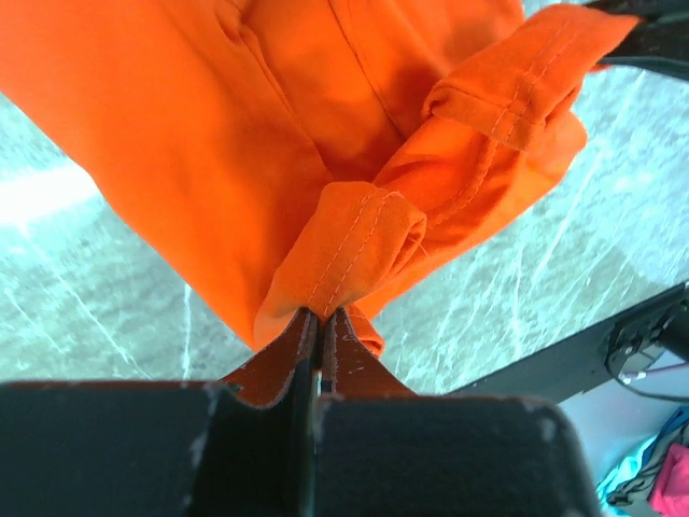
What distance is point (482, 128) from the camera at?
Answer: 13.8 cm or so.
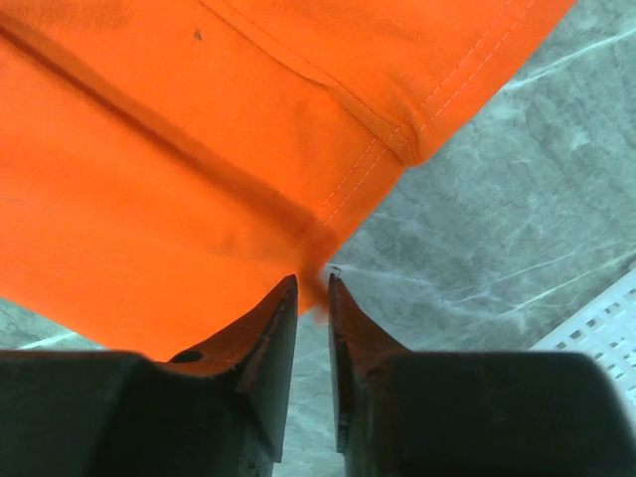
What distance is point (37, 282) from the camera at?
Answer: 15.9 cm or so.
